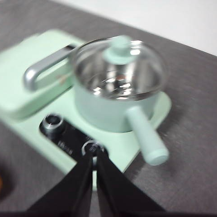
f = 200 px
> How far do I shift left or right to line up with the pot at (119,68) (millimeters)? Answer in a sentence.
I need to move sideways to line up with the pot at (119,68), and the move is 46 millimeters right.
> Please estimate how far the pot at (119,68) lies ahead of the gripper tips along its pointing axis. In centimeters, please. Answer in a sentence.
Looking down the gripper's axis, the fingertips are behind the pot at (119,68) by 25.8 centimeters.
